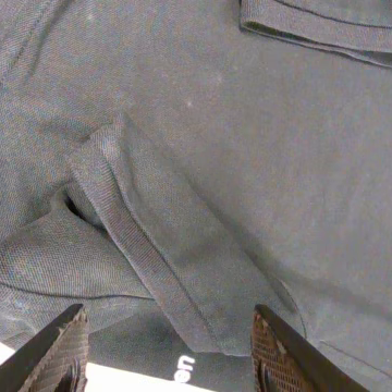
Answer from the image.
[request] Does the direction the gripper faces take it within 45 millimeters of the bunched sleeve hem near (x=141, y=233)? True or false?
[reply] True.
[request] Tell me how much farther the gripper must advance to line up with the bunched sleeve hem near (x=141, y=233). Use a full sentence.
[reply] Along where the gripper points, the separation between its tips and the bunched sleeve hem near (x=141, y=233) is 84 millimeters.
